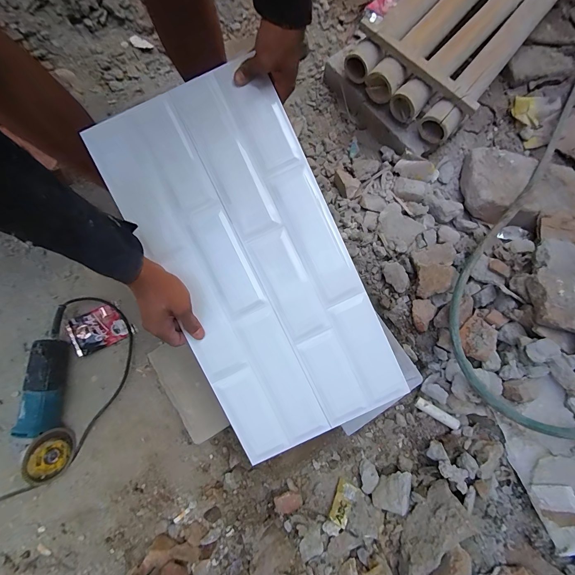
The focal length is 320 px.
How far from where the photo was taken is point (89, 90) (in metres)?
0.825

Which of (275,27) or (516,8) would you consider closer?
(275,27)

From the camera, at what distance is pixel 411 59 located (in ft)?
2.430

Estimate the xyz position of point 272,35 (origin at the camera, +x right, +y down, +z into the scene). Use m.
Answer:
(-0.017, -0.340, 0.446)

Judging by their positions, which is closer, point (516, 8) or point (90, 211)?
point (90, 211)

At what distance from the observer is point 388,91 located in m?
0.774

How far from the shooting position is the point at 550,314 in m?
0.552

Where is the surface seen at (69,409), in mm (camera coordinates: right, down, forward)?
(-442, 253, 682)

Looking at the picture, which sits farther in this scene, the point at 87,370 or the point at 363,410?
the point at 87,370

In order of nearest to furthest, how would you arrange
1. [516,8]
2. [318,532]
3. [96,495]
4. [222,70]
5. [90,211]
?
1. [90,211]
2. [222,70]
3. [318,532]
4. [96,495]
5. [516,8]

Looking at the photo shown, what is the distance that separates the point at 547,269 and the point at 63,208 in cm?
81.1

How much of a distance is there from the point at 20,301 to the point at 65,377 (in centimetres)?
20.7

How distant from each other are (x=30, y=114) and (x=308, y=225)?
1.351ft

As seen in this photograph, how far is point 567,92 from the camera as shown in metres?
0.882

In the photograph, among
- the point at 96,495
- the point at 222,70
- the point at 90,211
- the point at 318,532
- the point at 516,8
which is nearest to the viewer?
the point at 90,211

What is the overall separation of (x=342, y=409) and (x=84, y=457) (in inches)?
21.79

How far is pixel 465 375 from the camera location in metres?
0.571

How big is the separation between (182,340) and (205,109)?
35.8cm

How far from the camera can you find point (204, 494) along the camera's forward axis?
2.152 feet

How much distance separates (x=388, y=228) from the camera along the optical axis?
2.516 ft

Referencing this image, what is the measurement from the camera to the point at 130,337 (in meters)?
0.748

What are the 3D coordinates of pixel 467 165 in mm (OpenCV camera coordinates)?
(488, -326, 822)

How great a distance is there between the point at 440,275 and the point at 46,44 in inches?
40.55
